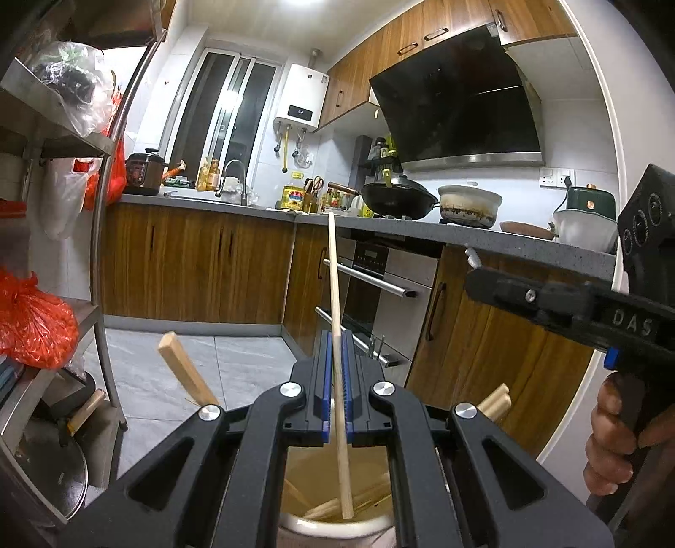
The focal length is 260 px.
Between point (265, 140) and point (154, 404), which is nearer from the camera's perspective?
point (154, 404)

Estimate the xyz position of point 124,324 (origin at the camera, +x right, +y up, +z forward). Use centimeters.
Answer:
(-122.9, -28.1, 113.6)

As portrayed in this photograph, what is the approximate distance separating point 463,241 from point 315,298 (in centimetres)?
81.4

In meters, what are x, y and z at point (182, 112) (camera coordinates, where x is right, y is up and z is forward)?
(-1.224, 1.322, 1.507)

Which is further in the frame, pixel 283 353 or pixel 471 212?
pixel 283 353

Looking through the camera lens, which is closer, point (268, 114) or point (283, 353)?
point (283, 353)

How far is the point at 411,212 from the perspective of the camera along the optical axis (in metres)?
1.089

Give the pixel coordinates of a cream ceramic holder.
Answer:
(332, 525)

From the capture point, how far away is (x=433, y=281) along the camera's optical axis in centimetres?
62.3

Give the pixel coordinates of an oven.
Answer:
[379,291]

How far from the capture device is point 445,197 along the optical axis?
32.48 inches

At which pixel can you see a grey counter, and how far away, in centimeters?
[526,248], 38.3 centimeters

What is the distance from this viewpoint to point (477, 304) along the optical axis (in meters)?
0.503

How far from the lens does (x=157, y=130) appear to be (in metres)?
1.287

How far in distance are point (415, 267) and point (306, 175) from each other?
156.8 centimetres

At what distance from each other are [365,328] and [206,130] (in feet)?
6.351

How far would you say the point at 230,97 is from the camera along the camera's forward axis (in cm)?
166.5

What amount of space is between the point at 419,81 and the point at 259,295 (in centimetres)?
148.7

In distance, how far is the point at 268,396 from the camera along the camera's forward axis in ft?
0.243

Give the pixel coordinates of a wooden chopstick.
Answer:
(338,320)

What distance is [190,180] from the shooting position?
1.708 metres
